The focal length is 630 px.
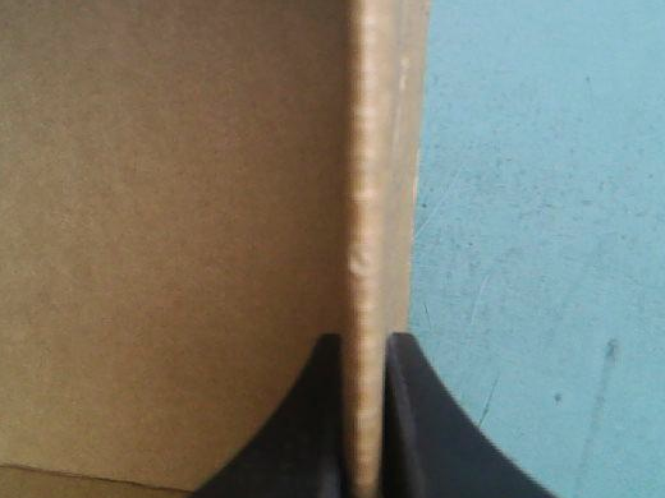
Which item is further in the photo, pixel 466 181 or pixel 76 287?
pixel 466 181

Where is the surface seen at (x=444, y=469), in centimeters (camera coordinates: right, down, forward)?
(1.3, 2.6, 7.6)

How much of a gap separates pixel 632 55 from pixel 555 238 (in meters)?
0.112

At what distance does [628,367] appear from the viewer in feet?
1.054

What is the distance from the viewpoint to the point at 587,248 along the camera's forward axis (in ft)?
1.074

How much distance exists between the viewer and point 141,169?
0.165 meters

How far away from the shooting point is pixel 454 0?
34.1 cm

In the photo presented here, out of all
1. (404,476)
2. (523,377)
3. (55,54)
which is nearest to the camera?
(404,476)

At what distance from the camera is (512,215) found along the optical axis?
329 millimetres

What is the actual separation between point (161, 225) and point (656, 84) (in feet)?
0.956

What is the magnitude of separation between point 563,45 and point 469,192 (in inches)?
3.89

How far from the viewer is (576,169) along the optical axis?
0.332m

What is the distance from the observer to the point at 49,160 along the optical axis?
0.169 m

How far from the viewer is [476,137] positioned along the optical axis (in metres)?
0.334

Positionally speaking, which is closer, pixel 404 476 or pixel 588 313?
pixel 404 476

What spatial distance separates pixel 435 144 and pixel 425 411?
25.8 cm

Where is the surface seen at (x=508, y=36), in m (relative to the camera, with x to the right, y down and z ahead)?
(0.097, -0.117, 0.340)

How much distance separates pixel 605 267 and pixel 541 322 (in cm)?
4.5

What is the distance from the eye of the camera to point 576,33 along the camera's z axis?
1.116 ft

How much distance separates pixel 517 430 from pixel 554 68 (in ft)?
0.632

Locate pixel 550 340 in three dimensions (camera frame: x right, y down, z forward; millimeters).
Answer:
(111, 46, 322)

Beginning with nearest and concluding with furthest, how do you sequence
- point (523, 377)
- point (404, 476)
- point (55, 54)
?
1. point (404, 476)
2. point (55, 54)
3. point (523, 377)

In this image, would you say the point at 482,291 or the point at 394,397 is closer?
the point at 394,397
